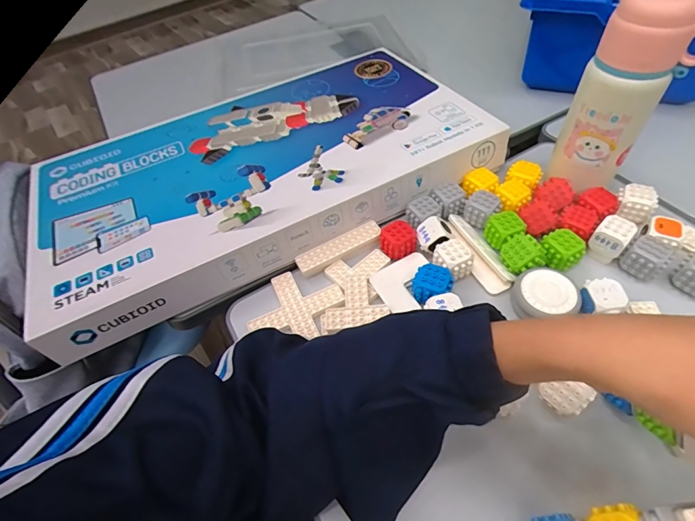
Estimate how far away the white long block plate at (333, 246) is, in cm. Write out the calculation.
Endpoints: (299, 268), (380, 228)
Physical size ≈ 10.2 cm
Size in pixels = √((380 - 299)² + (268 - 228)²) = 90 px
Focal length ≈ 380 px
Depth = focal length × physical size / size in pixels = 380 × 10.2 / 90 = 43.1 cm
